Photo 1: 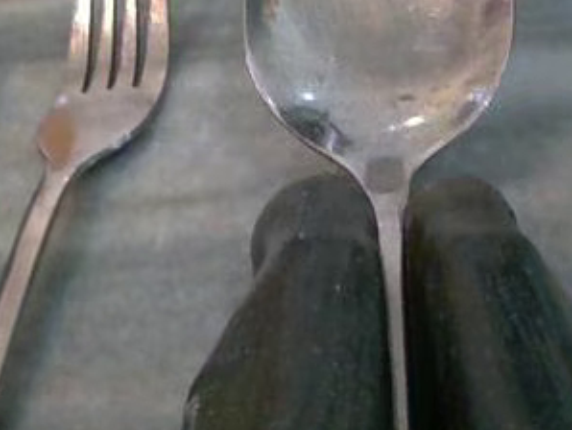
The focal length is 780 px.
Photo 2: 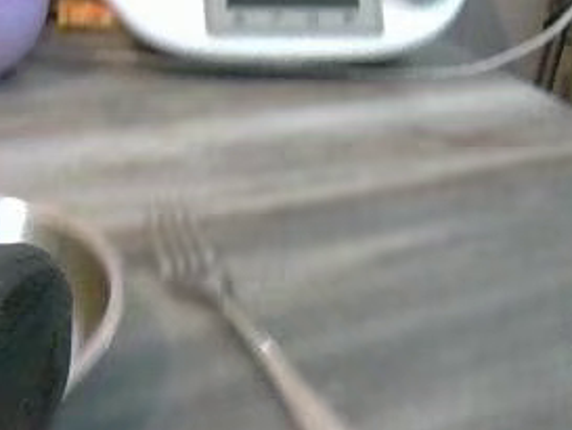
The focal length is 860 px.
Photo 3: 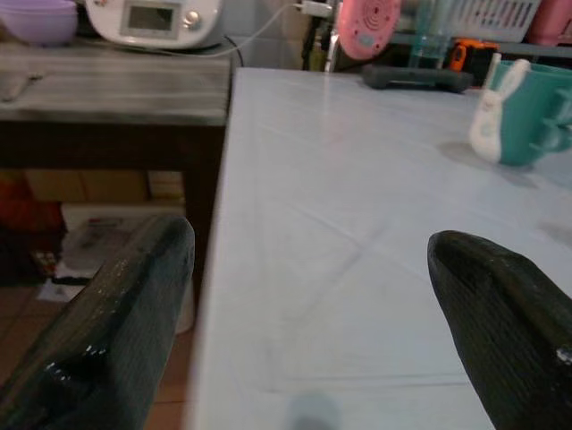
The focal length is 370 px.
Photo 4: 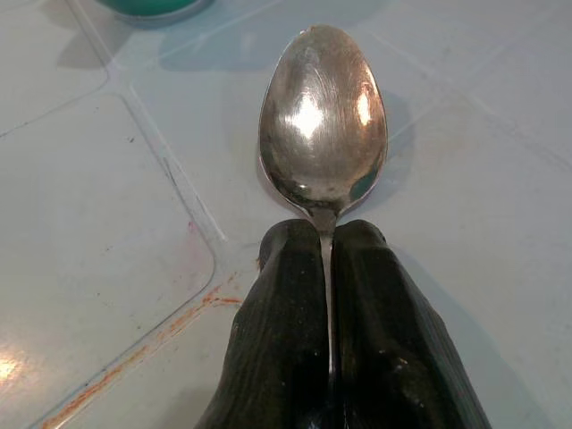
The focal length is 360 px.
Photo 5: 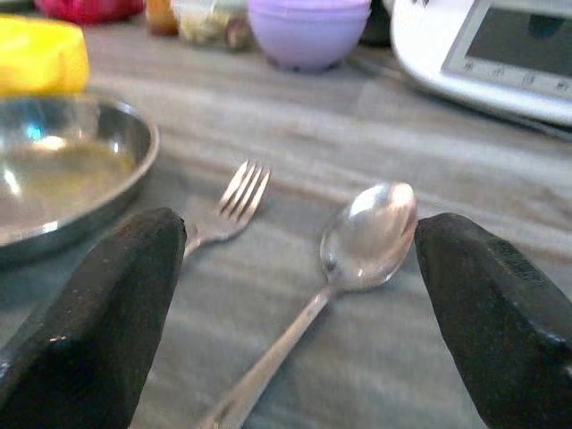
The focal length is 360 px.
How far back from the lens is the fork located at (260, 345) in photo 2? 28.2 cm.
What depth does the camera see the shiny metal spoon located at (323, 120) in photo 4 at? 11.4 cm.
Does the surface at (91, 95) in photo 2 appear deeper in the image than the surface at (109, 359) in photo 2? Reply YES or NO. YES.
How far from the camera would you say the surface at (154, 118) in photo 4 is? 13.9 cm.
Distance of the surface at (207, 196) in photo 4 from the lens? 11.7 cm.
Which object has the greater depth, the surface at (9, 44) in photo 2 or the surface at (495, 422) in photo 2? The surface at (9, 44) in photo 2.
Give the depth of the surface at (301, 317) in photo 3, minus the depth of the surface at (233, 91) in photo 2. -38.4 cm.
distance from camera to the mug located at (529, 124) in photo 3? 32.9 cm.
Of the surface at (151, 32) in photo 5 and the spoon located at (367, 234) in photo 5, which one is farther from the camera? The surface at (151, 32) in photo 5.
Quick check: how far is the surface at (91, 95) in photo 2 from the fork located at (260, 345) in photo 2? 29.9 cm.
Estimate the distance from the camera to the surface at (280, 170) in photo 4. 11.6 cm.
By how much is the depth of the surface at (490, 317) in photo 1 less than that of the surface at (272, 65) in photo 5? 33.3 cm.
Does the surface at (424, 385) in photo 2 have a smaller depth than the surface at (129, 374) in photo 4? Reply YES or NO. NO.
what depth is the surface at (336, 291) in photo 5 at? 15.5 cm.
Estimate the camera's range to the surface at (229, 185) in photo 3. 28.7 cm.
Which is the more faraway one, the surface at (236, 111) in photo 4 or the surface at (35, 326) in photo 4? The surface at (236, 111) in photo 4.
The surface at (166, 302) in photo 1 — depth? 11.1 cm.
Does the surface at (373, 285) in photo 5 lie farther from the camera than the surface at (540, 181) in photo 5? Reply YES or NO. NO.
